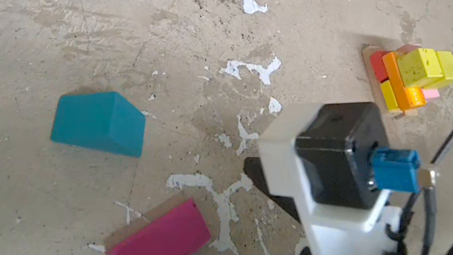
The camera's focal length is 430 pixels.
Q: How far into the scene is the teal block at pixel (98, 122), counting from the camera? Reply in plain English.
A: Maybe 26.8 cm.
